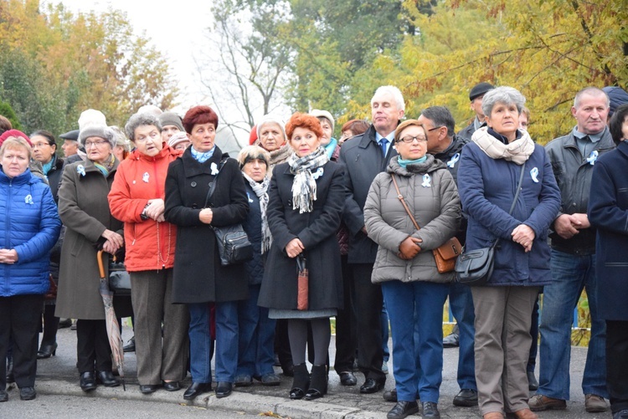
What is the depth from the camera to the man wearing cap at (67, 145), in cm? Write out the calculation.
Edge pixels: (69, 130), (69, 157)
True size across the view ≈ 33.9 cm
Size in the image = 157 − 130 = 27 px
Focal length ≈ 880 px
Depth = focal length × true size / size in the image = 880 × 33.9 / 27 = 1104.9 cm
